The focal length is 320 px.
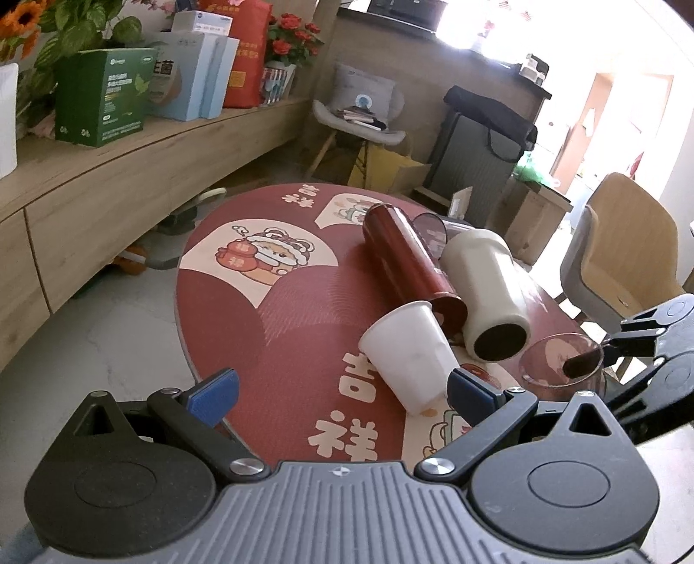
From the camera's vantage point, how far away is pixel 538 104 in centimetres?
140.5

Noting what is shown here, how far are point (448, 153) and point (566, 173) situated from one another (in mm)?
2808

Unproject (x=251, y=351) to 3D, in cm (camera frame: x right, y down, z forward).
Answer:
(-6.5, 4.1, 22.5)

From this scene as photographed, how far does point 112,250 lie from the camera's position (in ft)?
1.826

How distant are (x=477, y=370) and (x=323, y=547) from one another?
28.0 cm

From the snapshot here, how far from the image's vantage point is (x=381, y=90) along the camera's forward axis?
4.684 feet

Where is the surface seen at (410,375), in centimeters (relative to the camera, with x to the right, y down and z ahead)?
(4.5, 5.2, 20.4)

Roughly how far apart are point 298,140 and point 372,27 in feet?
2.751

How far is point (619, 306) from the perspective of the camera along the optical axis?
2.150 ft

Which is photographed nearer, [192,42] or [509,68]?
[192,42]

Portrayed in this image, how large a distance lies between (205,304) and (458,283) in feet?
0.786

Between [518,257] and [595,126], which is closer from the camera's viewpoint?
[518,257]

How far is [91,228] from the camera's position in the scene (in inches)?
18.03

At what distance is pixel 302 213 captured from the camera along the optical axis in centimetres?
42.3

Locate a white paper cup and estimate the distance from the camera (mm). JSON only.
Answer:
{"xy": [408, 352], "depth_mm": 207}

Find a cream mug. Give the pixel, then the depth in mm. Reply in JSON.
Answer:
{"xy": [490, 295], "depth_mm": 274}

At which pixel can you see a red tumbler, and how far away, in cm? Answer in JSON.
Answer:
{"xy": [408, 260], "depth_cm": 29.7}

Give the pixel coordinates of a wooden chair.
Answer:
[625,256]

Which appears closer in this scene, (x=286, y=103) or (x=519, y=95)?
(x=286, y=103)

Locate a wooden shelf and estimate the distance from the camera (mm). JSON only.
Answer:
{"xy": [130, 174], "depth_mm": 513}

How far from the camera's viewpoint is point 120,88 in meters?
0.392

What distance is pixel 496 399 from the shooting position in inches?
3.80
